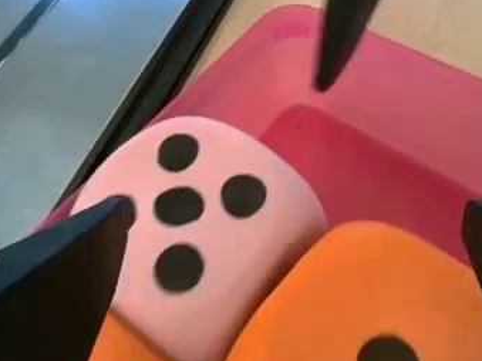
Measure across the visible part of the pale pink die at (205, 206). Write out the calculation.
Actual size ≈ 7.2 cm
Edges: (124, 318), (255, 139)
Size in the image = sqrt((255 - 124)^2 + (318 - 139)^2) = 222 px
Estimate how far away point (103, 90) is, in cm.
153.8
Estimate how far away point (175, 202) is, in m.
0.156
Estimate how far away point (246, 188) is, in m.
0.156
